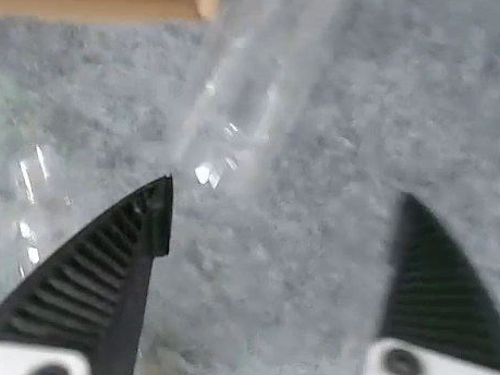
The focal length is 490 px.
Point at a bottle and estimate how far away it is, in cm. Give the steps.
Position in the image: (267, 51)
Edges: (222, 8), (330, 52)
Size in the image = sqrt((330 - 222)**2 + (52 - 8)**2) = 117 px
Real size ~ 4.8 cm
Distance from the camera = focal length * real size / size in the image = 490 * 4.8 / 117 = 20.1 cm
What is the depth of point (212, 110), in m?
0.210
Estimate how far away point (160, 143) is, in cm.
21.6
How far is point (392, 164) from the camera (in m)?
0.218
